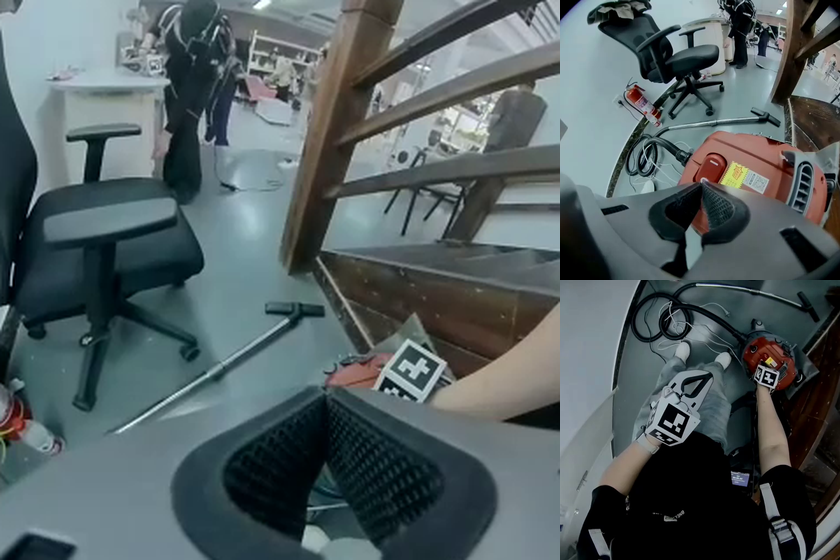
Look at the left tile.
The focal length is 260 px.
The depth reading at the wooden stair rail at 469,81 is 15.6 in.
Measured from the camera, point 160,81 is 39.0 in away.
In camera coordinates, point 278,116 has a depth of 185.6 in.
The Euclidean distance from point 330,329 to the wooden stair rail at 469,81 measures 41.0 in.
